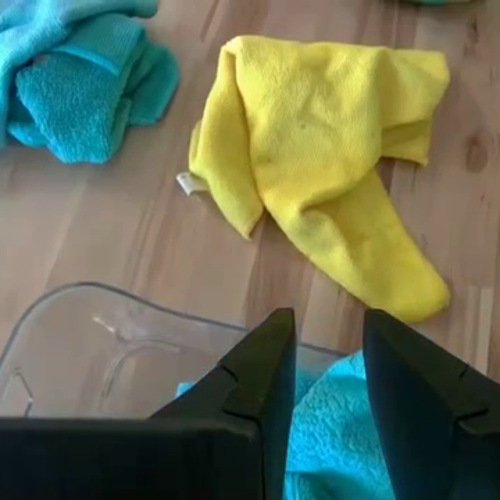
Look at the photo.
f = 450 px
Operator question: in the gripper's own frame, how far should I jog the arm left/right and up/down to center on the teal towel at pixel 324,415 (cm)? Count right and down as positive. [0.6, 10.5]
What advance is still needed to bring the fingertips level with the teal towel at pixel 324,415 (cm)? 9.6
